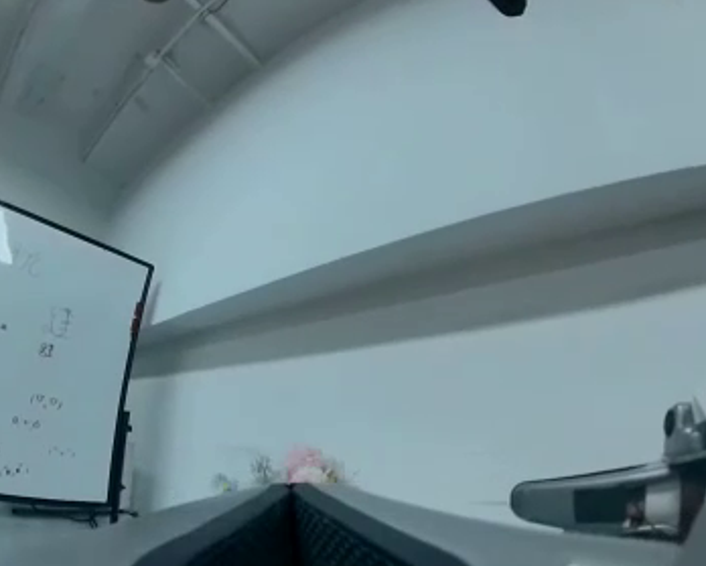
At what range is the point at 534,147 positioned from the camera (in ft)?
1.828

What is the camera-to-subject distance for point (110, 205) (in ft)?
6.504

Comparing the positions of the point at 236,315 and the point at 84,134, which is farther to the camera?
the point at 84,134

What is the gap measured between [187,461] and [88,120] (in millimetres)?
2607

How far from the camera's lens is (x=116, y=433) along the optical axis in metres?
0.690

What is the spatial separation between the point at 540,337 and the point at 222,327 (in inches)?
35.11

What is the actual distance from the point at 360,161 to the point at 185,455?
1.038m

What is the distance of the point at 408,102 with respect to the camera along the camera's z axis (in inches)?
30.63

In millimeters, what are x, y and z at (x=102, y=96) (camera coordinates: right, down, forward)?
(-1703, -1455, 1611)

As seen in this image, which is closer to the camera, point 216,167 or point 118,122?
point 216,167

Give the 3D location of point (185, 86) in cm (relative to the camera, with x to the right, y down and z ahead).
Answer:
(-89.3, -118.2, 146.9)

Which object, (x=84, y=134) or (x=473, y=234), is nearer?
(x=473, y=234)

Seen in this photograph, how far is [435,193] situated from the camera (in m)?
0.614

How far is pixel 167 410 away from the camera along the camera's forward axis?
932 mm

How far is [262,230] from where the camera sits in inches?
32.70

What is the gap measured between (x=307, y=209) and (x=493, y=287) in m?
0.467

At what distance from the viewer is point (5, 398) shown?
0.445 metres

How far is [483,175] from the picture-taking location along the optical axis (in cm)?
58.0

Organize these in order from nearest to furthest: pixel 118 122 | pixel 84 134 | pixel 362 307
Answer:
pixel 362 307 < pixel 118 122 < pixel 84 134

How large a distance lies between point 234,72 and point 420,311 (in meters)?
1.756

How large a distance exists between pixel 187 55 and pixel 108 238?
1.352m

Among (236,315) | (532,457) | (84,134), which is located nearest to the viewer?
(532,457)

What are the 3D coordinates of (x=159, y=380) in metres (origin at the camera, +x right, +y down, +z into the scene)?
(-0.775, 0.388, 1.028)
